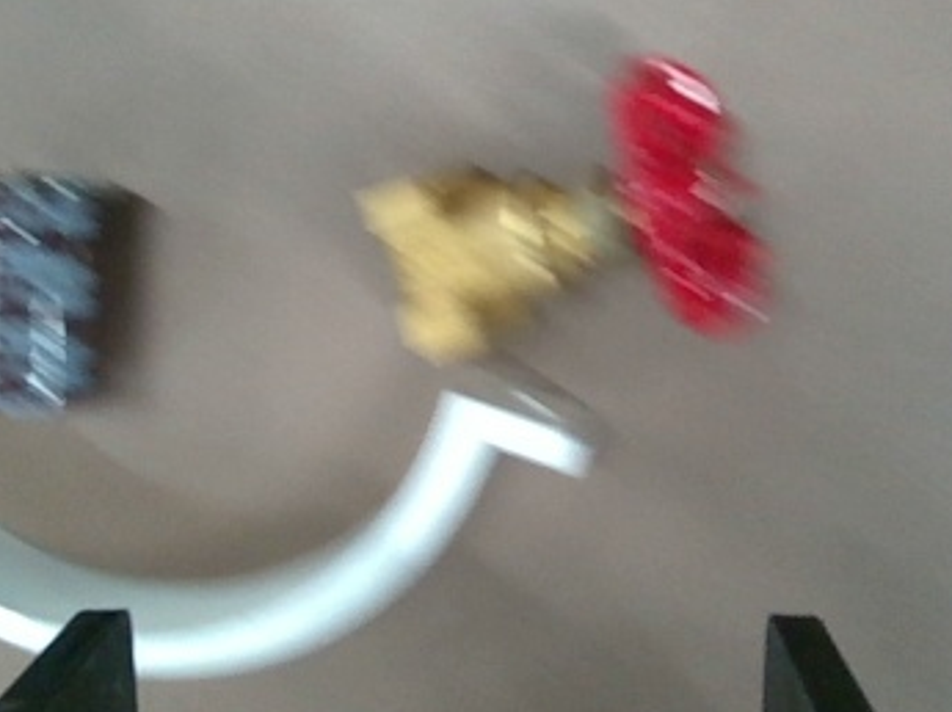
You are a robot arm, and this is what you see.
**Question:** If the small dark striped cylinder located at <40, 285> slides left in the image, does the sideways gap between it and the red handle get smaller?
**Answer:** no

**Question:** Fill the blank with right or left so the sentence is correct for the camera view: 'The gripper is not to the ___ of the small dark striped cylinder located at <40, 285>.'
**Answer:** left

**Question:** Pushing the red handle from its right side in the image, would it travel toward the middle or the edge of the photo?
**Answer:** the middle

